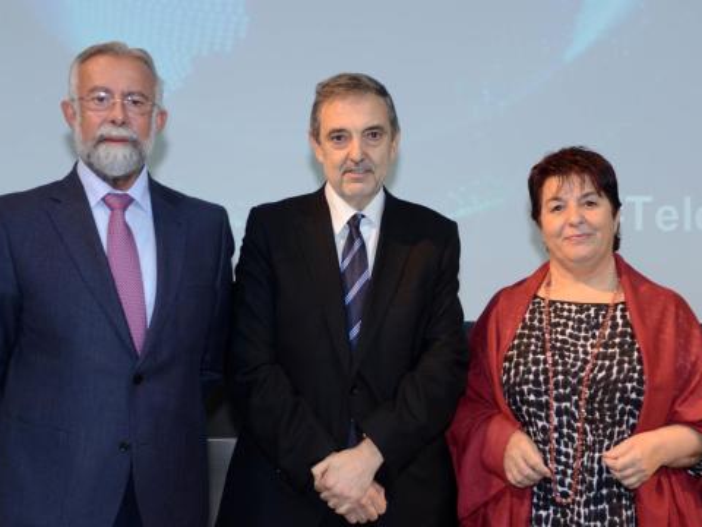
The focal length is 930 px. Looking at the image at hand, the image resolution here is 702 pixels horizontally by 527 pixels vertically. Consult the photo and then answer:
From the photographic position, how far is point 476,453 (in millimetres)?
2215

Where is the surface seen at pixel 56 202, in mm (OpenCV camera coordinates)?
(-635, -131, 2006)

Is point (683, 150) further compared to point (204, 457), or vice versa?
point (683, 150)

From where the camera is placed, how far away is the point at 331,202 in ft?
7.34

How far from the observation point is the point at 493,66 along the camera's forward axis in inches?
129

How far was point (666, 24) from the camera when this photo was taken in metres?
3.26

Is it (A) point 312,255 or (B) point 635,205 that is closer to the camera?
(A) point 312,255

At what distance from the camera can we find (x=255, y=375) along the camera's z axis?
6.88 feet

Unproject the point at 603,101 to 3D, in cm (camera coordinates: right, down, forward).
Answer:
(89, -57, 327)

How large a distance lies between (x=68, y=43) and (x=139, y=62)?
125 cm

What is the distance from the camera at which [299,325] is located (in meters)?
2.14

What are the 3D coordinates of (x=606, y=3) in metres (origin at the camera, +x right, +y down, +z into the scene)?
(0.90, -0.92, 3.27)

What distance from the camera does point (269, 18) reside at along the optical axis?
324 cm

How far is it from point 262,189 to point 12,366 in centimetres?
139

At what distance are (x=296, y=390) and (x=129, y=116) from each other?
2.37 feet

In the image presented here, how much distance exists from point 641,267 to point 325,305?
162 centimetres

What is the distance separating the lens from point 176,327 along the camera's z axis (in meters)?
2.00

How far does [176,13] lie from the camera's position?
10.5ft

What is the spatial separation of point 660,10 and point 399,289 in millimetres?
1765

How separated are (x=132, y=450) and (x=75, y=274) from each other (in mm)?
385

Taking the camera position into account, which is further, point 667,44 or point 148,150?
point 667,44
